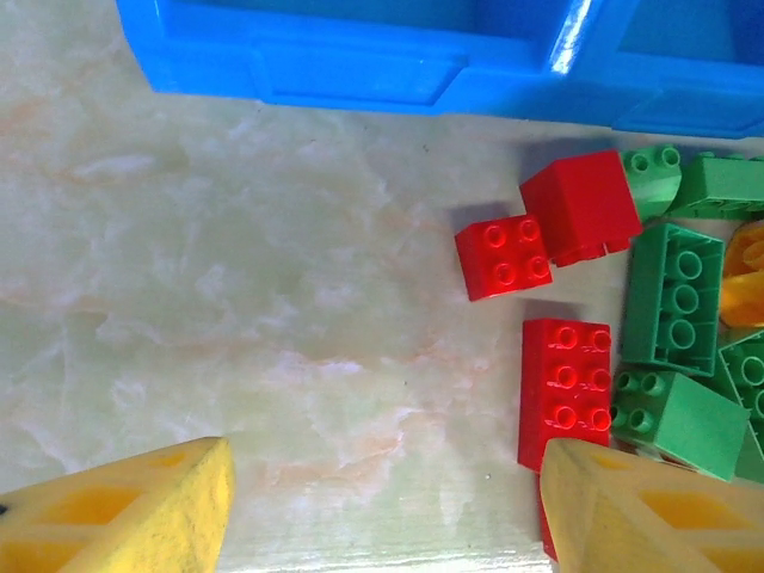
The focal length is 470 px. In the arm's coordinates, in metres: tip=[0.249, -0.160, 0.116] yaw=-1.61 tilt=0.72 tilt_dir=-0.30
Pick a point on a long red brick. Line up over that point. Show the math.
Long red brick: pixel (564, 373)
Where the gripper would land: (334, 402)
Offset right in the image ≈ 0.092 m
Offset up in the image ≈ 0.013 m
Image right, in the arm's axes = (cos(yaw), sin(yaw)) = (cos(-1.61), sin(-1.61)) = (-0.039, -0.999)
Image up, in the arm's axes = (-sin(yaw), cos(yaw)) = (0.999, -0.039)
Move = offset right × image right + offset up × image up = 0.092 × (-0.039, -0.999) + 0.013 × (0.999, -0.039) = (0.009, -0.092) m
Goal = tip + move = (0.249, -0.160) + (0.009, -0.092) = (0.258, -0.252) m
Length of the move = √(0.009² + (-0.092)²) = 0.092 m
Already lined up (within 0.02 m)? 0.092 ≥ 0.02, so no
